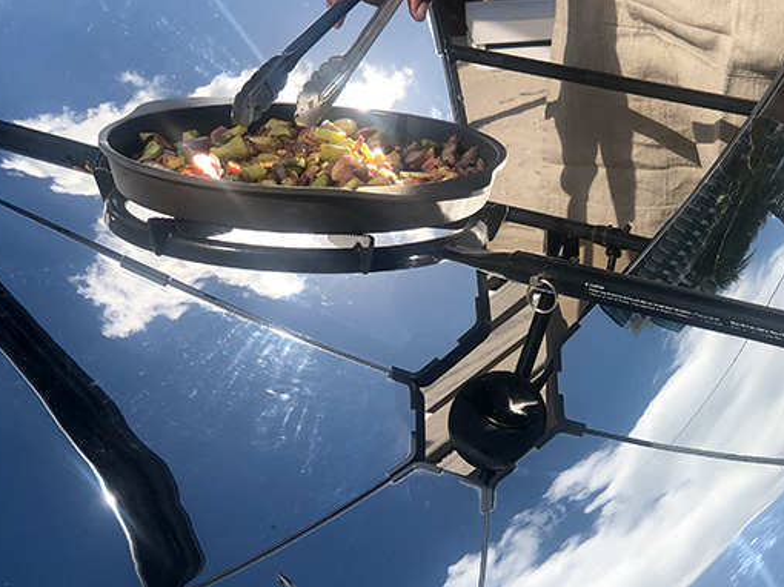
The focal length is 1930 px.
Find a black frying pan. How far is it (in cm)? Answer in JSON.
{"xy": [283, 197], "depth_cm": 144.4}
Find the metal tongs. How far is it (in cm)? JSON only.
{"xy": [303, 43], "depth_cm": 170.9}
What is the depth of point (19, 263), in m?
1.791
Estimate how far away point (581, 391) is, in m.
1.666
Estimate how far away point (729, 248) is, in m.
1.825
